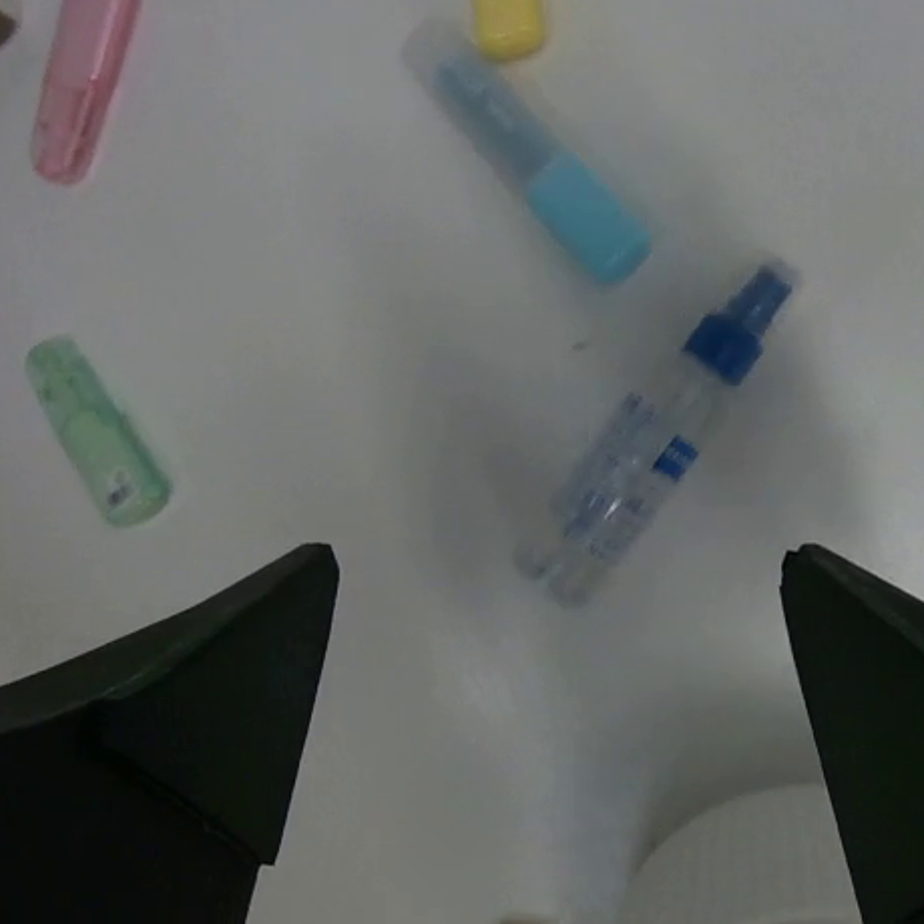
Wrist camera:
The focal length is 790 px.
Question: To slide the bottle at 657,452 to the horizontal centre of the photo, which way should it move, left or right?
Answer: left

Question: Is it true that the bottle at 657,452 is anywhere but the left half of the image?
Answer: yes

